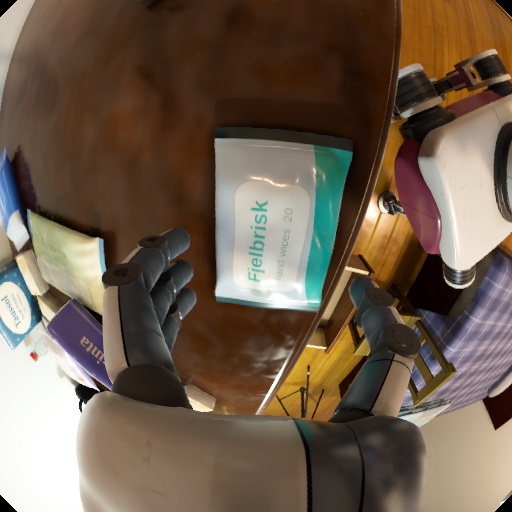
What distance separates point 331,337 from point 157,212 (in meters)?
0.891

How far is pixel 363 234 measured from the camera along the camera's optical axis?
0.808 meters

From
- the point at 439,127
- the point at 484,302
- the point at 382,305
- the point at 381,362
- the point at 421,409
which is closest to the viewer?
the point at 381,362

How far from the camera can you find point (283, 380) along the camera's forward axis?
0.250 meters

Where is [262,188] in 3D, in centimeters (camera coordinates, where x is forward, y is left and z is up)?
(11.4, -0.4, 3.8)

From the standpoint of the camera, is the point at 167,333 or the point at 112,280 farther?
the point at 167,333

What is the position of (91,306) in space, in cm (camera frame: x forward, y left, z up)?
(19.5, 19.8, -6.1)

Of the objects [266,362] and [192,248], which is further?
[266,362]

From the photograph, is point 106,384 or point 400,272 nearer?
point 106,384

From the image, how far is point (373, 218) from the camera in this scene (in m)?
0.772

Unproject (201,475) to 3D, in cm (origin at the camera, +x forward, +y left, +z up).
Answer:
(1.7, 0.7, -3.0)

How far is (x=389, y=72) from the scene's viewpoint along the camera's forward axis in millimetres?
85

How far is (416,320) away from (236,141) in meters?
0.918

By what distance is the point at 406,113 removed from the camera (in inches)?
9.09

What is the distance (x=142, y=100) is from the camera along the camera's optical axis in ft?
0.367

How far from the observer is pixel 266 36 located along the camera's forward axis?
0.086 m

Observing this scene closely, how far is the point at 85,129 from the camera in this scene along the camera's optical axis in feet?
0.399

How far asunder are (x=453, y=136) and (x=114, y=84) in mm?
404

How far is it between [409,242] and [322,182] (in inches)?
37.55

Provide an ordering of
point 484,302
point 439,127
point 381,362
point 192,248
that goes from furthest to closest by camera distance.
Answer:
point 484,302, point 439,127, point 192,248, point 381,362

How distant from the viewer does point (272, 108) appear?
11.1cm

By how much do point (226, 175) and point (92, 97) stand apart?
0.158 metres

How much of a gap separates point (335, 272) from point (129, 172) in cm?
18.4
